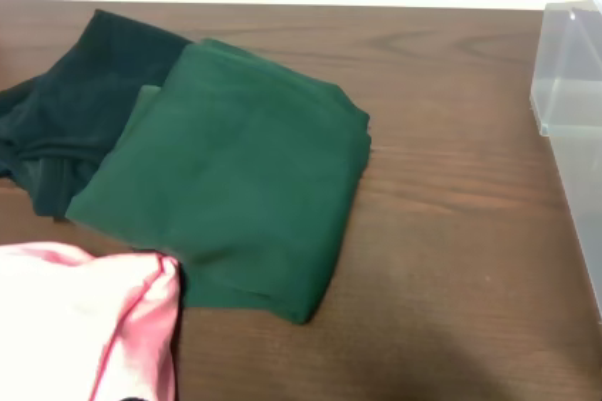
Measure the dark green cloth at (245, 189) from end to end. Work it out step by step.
Real size: about 12.5 cm
Endpoints: (121, 142), (345, 227)
Apparent size = sqrt((345 - 121)^2 + (227 - 142)^2) = 240 px
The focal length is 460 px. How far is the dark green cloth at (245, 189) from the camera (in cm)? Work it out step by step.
Depth = focal length * real size / apparent size = 460 * 12.5 / 240 = 24.0 cm
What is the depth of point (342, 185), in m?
0.281
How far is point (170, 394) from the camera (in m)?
0.220
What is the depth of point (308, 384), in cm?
23.2
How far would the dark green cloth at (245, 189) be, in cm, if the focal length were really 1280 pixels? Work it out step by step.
Depth = focal length * real size / apparent size = 1280 * 12.5 / 240 = 66.7 cm
